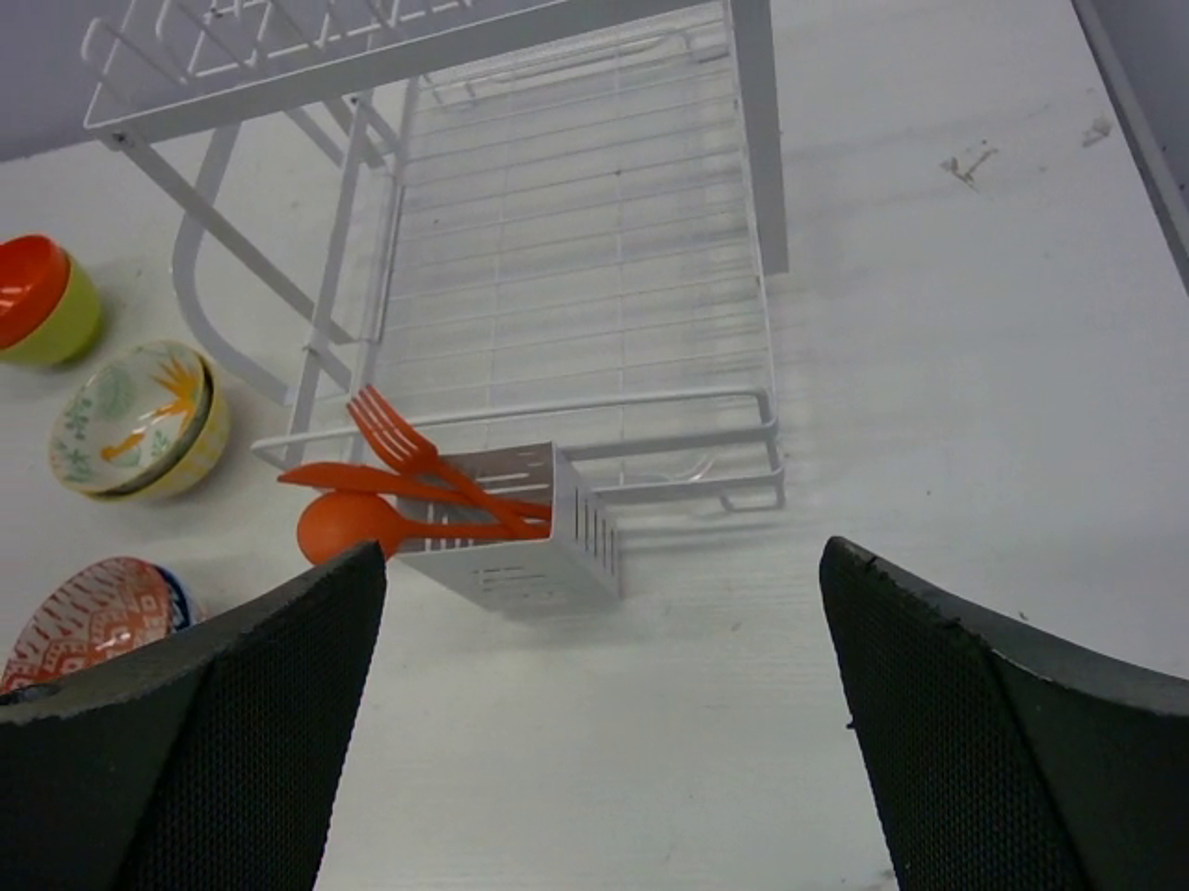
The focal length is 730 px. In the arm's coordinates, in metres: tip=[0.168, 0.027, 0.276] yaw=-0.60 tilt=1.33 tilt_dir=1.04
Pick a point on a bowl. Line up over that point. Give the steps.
Bowl: pixel (121, 604)
Spot straight below the gripper: (741, 701)
Error right in the image ≈ -0.382 m
Error up in the image ≈ 0.064 m
Image right, in the arm's axes = (cos(yaw), sin(yaw)) = (cos(-0.60), sin(-0.60)) = (0.825, -0.565)
Image up, in the arm's axes = (-sin(yaw), cos(yaw)) = (0.565, 0.825)
Move = error right × image right + error up × image up = -0.382 × (0.825, -0.565) + 0.064 × (0.565, 0.825) = (-0.279, 0.269) m
New position = tip + move = (0.168, 0.027) + (-0.279, 0.269) = (-0.111, 0.296) m
Length of the move = √((-0.279)² + 0.269²) = 0.388 m
Lined up already (within 0.02 m)? 0.388 ≥ 0.02, so no
